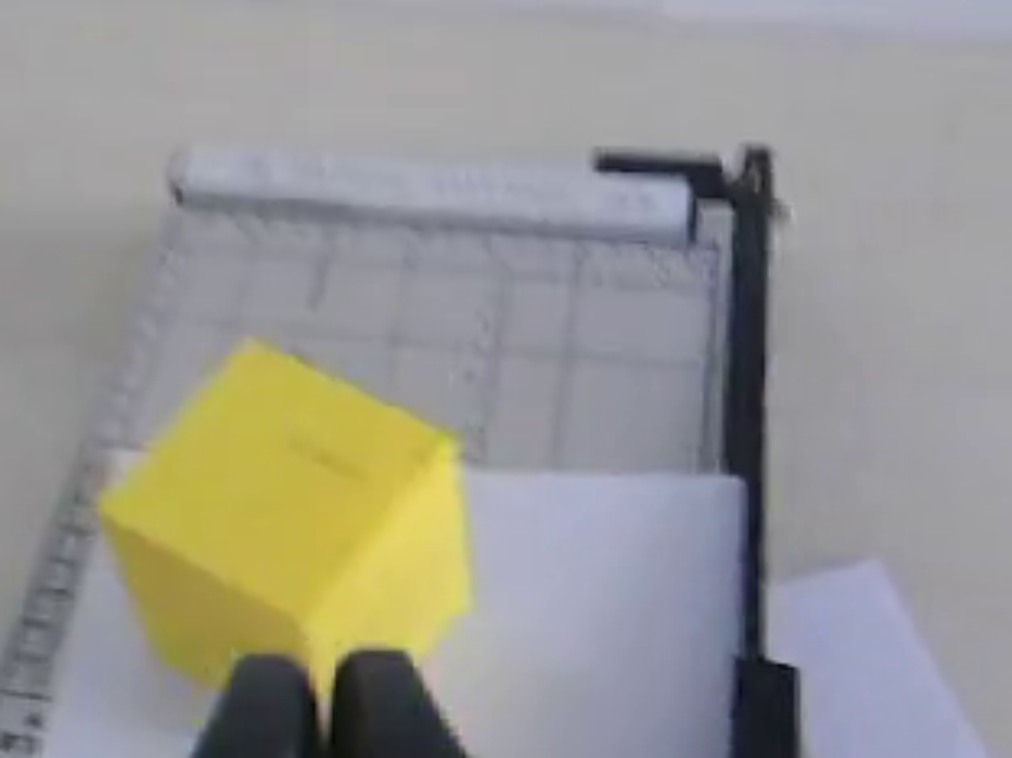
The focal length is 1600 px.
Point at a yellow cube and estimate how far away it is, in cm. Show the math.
Pixel: (287, 522)
Edge pixels: (170, 427), (424, 651)
Apparent size = √((424 - 170)² + (651 - 427)²) = 339 px
Real size ≈ 8.2 cm
Distance = focal length × real size / apparent size = 1600 × 8.2 / 339 = 38.7 cm
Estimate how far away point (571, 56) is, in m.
0.599
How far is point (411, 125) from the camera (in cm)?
58.5
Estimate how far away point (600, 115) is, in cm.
57.6
